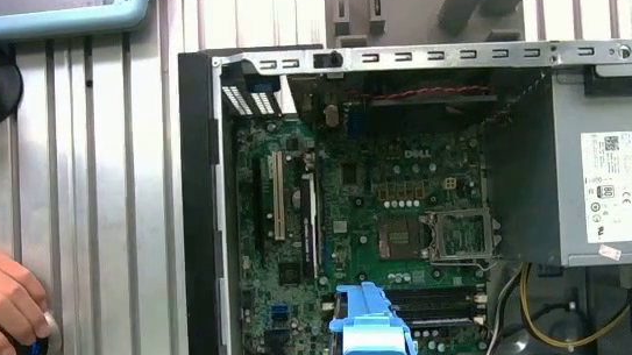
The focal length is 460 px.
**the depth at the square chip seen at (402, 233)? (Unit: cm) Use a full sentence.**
The range from the camera to the square chip seen at (402, 233) is 46.1 cm.

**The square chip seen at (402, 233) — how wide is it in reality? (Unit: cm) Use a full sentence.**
The square chip seen at (402, 233) is roughly 4.4 cm across.

